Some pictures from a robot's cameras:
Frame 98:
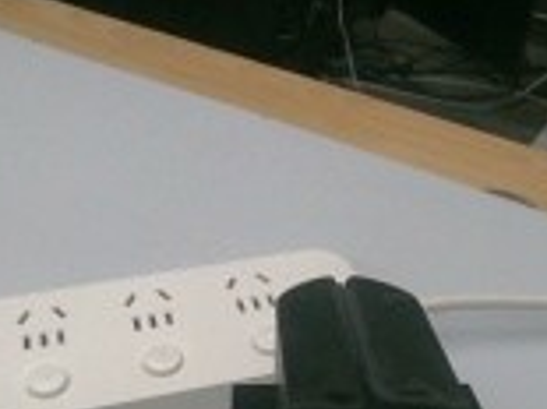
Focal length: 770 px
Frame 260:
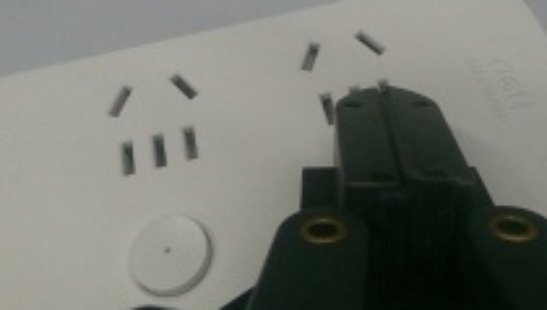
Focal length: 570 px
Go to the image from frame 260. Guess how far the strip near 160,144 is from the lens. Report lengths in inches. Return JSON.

{"estimate_in": 4.7}

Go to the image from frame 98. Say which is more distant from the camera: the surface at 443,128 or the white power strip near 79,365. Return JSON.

{"estimate": "surface at 443,128"}

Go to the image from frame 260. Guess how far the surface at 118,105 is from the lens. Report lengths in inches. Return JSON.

{"estimate_in": 4.9}

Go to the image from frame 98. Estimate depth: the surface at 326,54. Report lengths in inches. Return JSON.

{"estimate_in": 86.2}

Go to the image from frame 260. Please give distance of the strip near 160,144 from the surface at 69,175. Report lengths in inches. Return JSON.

{"estimate_in": 0.7}

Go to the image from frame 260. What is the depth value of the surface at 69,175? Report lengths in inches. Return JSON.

{"estimate_in": 4.6}

